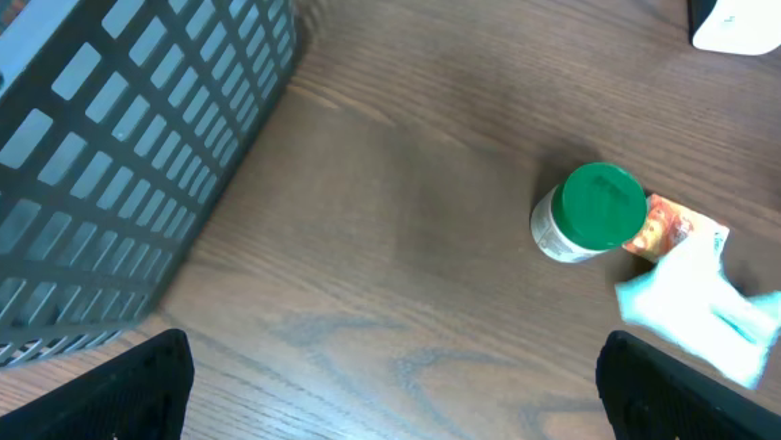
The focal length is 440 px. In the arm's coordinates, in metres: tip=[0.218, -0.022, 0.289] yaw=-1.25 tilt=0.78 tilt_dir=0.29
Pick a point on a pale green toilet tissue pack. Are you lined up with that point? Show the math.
Pale green toilet tissue pack: pixel (681, 301)
Going straight down, the gripper lands at: (379, 349)
Gap right in the image ≈ 0.249 m
Gap up in the image ≈ 0.039 m
Image right, in the arm's axes = (cos(yaw), sin(yaw)) = (cos(-1.25), sin(-1.25)) = (0.315, -0.949)
Image up, in the arm's axes = (-sin(yaw), cos(yaw)) = (0.949, 0.315)
Move = gap right * image right + gap up * image up = 0.249 * (0.315, -0.949) + 0.039 * (0.949, 0.315) = (0.115, -0.224) m
Goal = tip + move = (0.218, -0.022) + (0.115, -0.224) = (0.333, -0.246) m
Length of the move = sqrt(0.115^2 + (-0.224)^2) = 0.252 m
Lined up (within 0.02 m)? 0.252 >= 0.02, so no
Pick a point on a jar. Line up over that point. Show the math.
Jar: pixel (588, 215)
Going straight down, the gripper lands at: (379, 349)
Gap right in the image ≈ 0.155 m
Gap up in the image ≈ 0.097 m
Image right, in the arm's axes = (cos(yaw), sin(yaw)) = (cos(-1.25), sin(-1.25)) = (0.315, -0.949)
Image up, in the arm's axes = (-sin(yaw), cos(yaw)) = (0.949, 0.315)
Move = gap right * image right + gap up * image up = 0.155 * (0.315, -0.949) + 0.097 * (0.949, 0.315) = (0.141, -0.117) m
Goal = tip + move = (0.218, -0.022) + (0.141, -0.117) = (0.359, -0.139) m
Length of the move = sqrt(0.141^2 + (-0.117)^2) = 0.183 m
Lined up already (within 0.02 m)? 0.183 >= 0.02, so no
